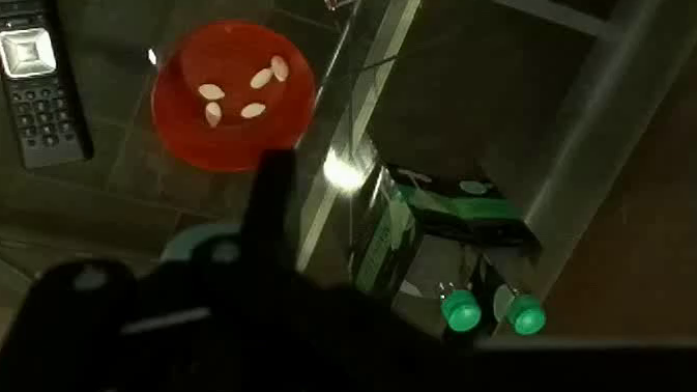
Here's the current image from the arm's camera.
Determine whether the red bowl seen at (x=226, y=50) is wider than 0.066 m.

yes

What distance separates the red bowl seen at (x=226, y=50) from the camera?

About 58.3 cm.

